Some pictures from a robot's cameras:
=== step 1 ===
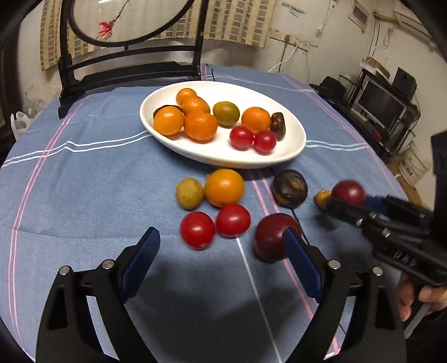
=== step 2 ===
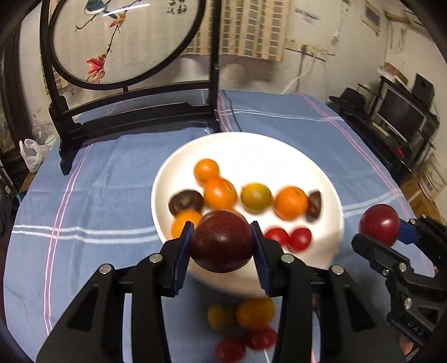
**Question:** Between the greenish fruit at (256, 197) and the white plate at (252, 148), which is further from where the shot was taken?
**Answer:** white plate

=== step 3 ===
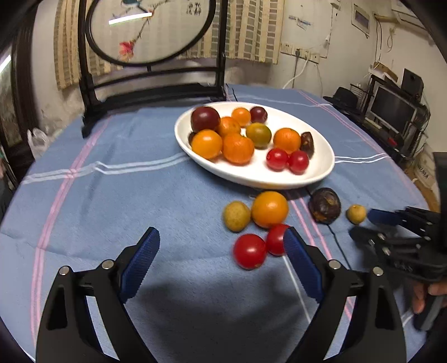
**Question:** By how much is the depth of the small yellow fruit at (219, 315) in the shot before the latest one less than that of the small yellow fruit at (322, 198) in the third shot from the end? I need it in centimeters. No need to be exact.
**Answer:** 5

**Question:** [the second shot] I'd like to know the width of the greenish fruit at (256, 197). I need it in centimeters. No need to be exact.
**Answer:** 4

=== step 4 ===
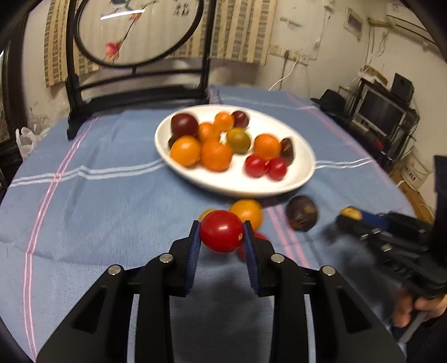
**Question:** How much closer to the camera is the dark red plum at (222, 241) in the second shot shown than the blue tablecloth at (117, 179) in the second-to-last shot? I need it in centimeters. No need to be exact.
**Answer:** 12

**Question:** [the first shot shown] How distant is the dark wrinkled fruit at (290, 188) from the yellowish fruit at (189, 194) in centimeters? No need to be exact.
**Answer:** 10

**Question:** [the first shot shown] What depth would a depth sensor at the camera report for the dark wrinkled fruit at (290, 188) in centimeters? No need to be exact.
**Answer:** 17

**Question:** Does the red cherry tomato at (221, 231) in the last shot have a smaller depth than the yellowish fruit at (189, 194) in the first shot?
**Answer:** Yes

